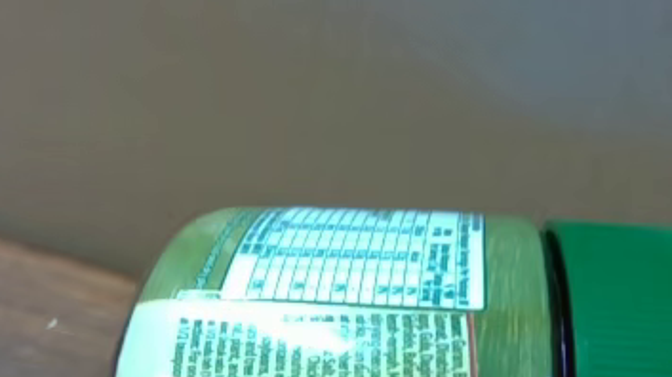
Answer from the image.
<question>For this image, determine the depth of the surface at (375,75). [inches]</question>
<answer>8.3 in.</answer>
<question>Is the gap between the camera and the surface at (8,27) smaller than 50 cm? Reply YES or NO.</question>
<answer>YES.</answer>
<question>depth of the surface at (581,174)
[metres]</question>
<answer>0.210 m.</answer>
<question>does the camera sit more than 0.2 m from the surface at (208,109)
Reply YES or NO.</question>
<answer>YES.</answer>
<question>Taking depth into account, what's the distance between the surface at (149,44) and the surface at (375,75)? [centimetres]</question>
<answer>8.2 cm.</answer>
